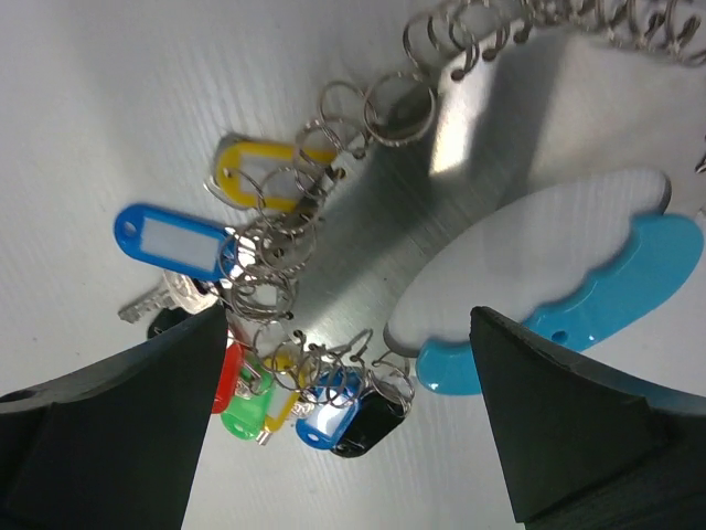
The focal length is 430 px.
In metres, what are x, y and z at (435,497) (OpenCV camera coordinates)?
(0.045, 0.126, 0.234)

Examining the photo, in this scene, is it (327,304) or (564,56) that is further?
(327,304)

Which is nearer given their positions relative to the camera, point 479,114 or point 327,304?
point 479,114

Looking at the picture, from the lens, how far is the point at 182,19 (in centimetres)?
13.1

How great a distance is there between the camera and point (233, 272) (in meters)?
0.170

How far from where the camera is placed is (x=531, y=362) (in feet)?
0.331

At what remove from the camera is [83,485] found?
0.071 metres

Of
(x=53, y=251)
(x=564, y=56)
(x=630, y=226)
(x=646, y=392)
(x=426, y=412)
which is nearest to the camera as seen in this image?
(x=646, y=392)

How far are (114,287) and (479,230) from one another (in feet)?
0.496

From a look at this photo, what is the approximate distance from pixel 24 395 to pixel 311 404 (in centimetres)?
14.1

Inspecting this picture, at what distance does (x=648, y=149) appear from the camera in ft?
0.453

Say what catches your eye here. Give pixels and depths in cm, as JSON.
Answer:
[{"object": "light-blue sleeve", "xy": [618, 287], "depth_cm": 15.9}]

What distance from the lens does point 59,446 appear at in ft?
0.213

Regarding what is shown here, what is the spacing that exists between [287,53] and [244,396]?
0.148 metres

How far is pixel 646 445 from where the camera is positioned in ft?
0.201

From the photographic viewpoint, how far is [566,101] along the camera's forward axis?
0.437 ft

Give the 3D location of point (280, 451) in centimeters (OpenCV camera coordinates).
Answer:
(-3.8, 9.7, 22.5)
